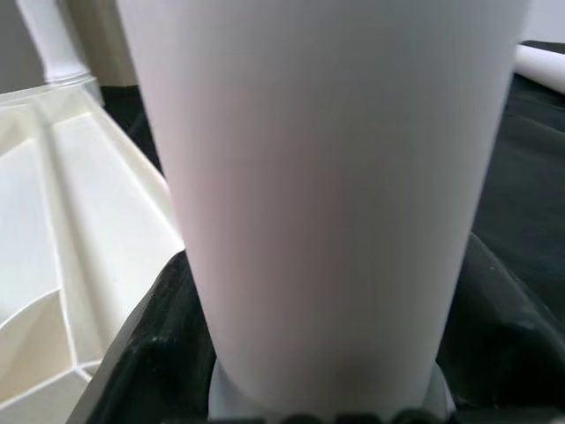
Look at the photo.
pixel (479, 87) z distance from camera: 0.04 m.
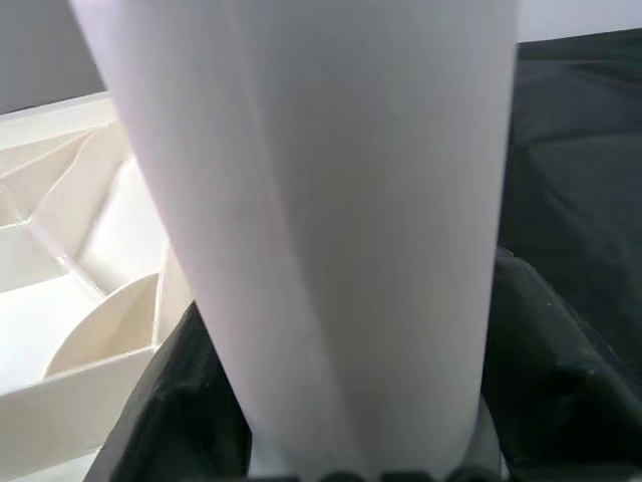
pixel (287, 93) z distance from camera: 0.05 m.
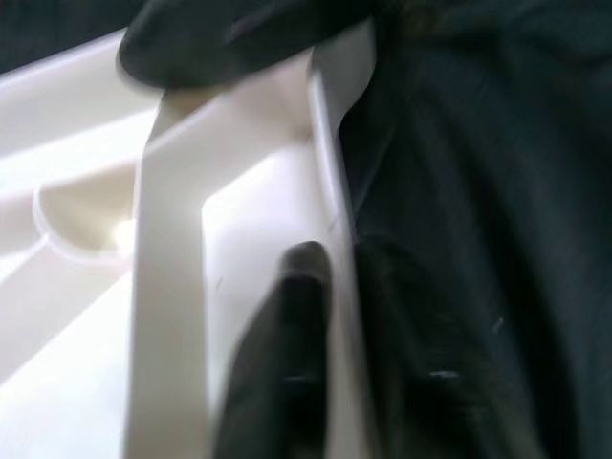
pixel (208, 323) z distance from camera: 0.12 m.
